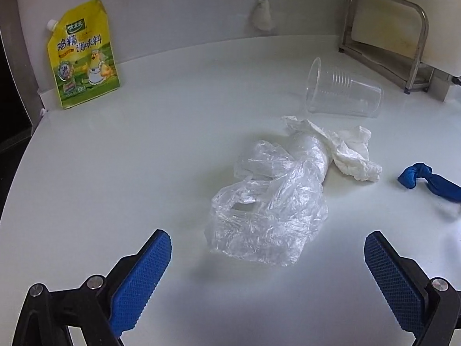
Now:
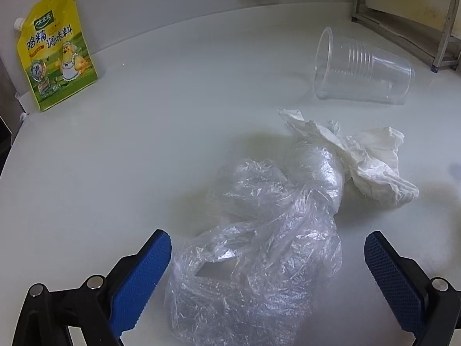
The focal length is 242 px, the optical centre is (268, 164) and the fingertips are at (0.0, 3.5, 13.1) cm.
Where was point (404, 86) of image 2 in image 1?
[377, 103]
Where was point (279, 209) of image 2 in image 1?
[285, 170]
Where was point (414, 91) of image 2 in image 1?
[388, 109]
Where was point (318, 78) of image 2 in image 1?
[308, 97]
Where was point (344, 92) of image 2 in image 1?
[329, 107]
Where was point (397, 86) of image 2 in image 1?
[372, 104]
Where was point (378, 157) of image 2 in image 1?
[353, 148]
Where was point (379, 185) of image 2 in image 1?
[353, 163]
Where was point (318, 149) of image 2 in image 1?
[310, 137]
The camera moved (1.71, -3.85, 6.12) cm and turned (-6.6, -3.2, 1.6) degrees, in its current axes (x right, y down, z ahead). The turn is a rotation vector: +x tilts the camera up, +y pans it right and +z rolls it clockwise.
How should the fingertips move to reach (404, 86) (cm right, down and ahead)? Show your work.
In image 1: (377, 103)
Lens distortion: too large to triangulate
Estimated depth: about 20.7 cm
Right of the camera: about 13.8 cm
Down from the camera: about -7.8 cm
From the fingertips = (right, down, depth) - fingertips = (13.8, -7.8, 20.7) - (0.0, 3.5, 13.1) = (13.8, -11.3, 7.6) cm
Is that point where the fingertips would close? no
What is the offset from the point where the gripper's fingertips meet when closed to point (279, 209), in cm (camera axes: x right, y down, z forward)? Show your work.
In image 1: (285, 170)
Lens distortion: small
Without the rotation = (285, 170) rotated by (6.6, 3.2, -1.6) degrees = (299, 141)
Disparity in y = 141 - 209 = -68 px
Pixels from centre = 141 - 164 = -23 px
Depth = (focal length * move down - pixels from centre * move ahead) / disparity = (242 * (-3.85) - (-23) * 6.12) / (-68) = (-931.7 - (-140.76)) / (-68) = -790.94 / (-68) = 11.6 cm
Right of the camera = (x - centre x) * depth / focal length = (279 - 268) * 11.6 / 242 = 0.5 cm
Down from the camera = (y - centre y) * depth / focal length = (209 - 164) * 11.6 / 242 = 2.2 cm
From the fingertips = (right, down, depth) - fingertips = (0.5, 2.2, 11.6) - (0.0, 3.5, 13.1) = (0.5, -1.3, -1.5) cm
Is that point where the fingertips would close? maybe
